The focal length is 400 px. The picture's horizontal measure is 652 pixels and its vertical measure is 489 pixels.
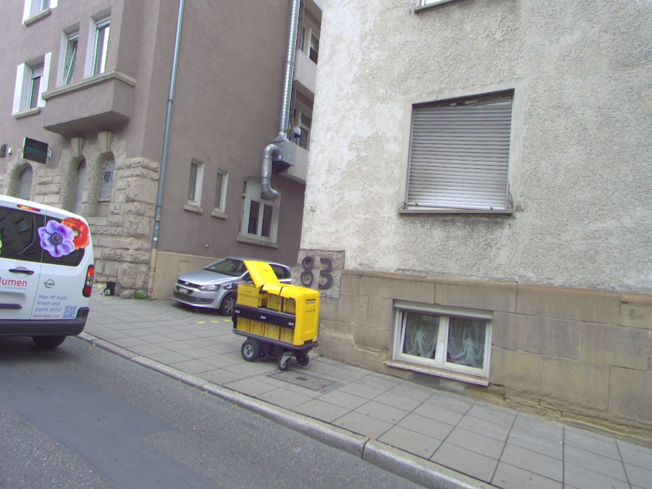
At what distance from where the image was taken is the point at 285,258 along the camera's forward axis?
600 inches

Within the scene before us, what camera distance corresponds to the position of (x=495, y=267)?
5.56 m

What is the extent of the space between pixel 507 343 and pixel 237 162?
32.5 feet

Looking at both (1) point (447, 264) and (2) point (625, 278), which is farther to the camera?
(1) point (447, 264)

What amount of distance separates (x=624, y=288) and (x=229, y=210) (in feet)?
33.8

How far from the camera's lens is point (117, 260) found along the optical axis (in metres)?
9.90

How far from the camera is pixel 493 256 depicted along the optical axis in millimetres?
5591

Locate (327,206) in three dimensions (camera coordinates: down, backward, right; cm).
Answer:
(-63, -706, 2)

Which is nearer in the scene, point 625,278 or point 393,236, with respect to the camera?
point 625,278

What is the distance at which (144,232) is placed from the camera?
1007 cm

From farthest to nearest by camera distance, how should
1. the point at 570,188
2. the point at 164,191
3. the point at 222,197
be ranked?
1. the point at 222,197
2. the point at 164,191
3. the point at 570,188

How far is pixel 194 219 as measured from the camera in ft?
37.5

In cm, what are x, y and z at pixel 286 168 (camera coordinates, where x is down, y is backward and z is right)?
(-261, -1441, -142)

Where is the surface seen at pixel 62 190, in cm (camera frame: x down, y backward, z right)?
(-155, -1195, -787)

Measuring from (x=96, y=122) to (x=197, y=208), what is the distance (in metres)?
3.30

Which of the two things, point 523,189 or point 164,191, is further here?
point 164,191

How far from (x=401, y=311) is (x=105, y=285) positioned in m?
7.83

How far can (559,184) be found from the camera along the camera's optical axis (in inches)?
208

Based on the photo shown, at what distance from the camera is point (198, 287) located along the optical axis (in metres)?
9.54

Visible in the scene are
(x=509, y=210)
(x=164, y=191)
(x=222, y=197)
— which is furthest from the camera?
(x=222, y=197)

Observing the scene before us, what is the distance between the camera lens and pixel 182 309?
32.3 feet

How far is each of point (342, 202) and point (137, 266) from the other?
5.92m

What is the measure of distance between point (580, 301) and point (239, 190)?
10.2 m
